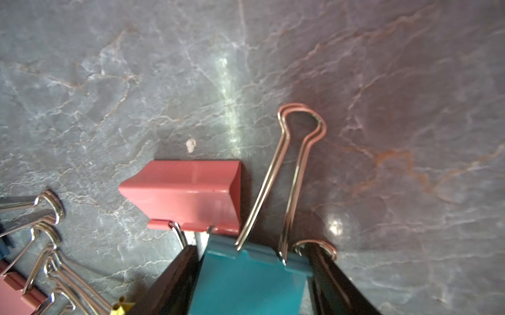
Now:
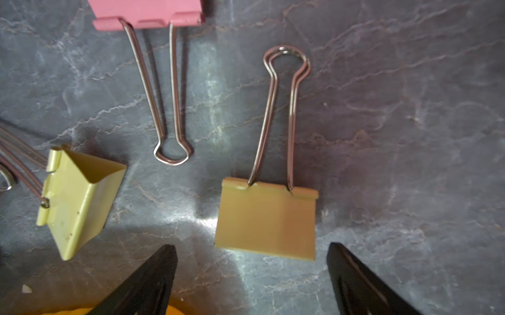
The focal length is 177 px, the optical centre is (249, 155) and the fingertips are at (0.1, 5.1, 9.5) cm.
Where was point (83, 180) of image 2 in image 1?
out of view
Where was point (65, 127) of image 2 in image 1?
[118, 269]
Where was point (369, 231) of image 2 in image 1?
out of view
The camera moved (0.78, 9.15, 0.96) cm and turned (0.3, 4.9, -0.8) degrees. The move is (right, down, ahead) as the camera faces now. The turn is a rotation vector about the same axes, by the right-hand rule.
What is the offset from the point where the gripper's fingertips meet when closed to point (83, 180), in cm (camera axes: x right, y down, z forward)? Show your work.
Same point in image 1: out of view, so can't triangulate
Depth ≈ 9.0 cm
Right of the camera = (x - centre x) × depth / focal length = (83 - 249) × 9.0 / 177 = -8.4 cm
Down from the camera = (y - centre y) × depth / focal length = (180 - 155) × 9.0 / 177 = 1.3 cm
Offset = (right, down, depth) - fingertips = (-8.4, 1.3, 9.0) - (0.1, 5.1, 9.5) = (-8.5, -3.8, -0.5) cm
Is that point where the fingertips would close? no
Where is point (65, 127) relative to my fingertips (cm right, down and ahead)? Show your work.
Same point in image 1: (118, 269)
Lens distortion: small
With the camera's turn undone = (118, 269) rotated by (-0.3, -4.9, 0.8) degrees = (91, 277)
Disparity in y = 277 - 127 = 150 px
Pixels from centre = 277 - 155 = 122 px
Depth = (focal length × move down - pixels from centre × move ahead) / disparity = (177 × 9.15 - 122 × 0.96) / 150 = (1619.55 - 117.12) / 150 = 1502.43 / 150 = 10.0 cm
Right of the camera = (x - centre x) × depth / focal length = (65 - 249) × 10.0 / 177 = -10.4 cm
Down from the camera = (y - centre y) × depth / focal length = (127 - 155) × 10.0 / 177 = -1.6 cm
Offset = (right, down, depth) - fingertips = (-10.4, -1.6, 10.0) - (0.1, 5.1, 9.5) = (-10.5, -6.7, 0.5) cm
Is that point where the fingertips would close? no
